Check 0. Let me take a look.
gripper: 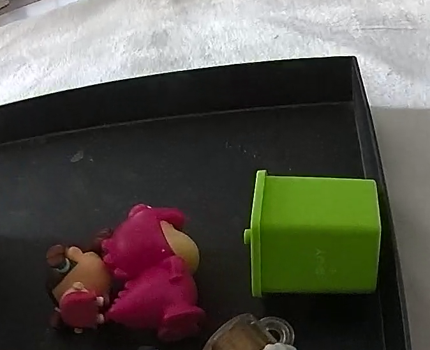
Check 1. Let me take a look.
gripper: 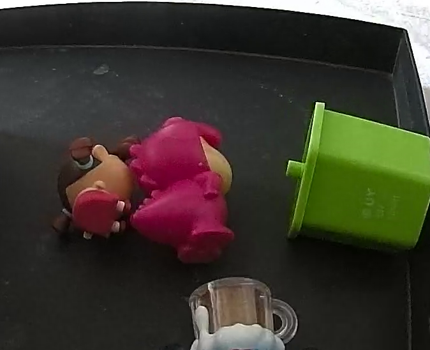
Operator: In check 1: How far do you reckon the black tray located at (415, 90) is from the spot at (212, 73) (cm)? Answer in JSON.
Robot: {"result_cm": 12.2}
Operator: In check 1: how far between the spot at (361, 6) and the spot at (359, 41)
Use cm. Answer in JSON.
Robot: {"result_cm": 14.1}
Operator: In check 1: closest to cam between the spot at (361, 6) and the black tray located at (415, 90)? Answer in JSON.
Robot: {"result": "black tray located at (415, 90)"}
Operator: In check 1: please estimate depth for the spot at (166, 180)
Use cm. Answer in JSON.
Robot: {"result_cm": 18.6}
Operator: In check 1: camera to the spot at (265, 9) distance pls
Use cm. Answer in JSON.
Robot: {"result_cm": 28.9}
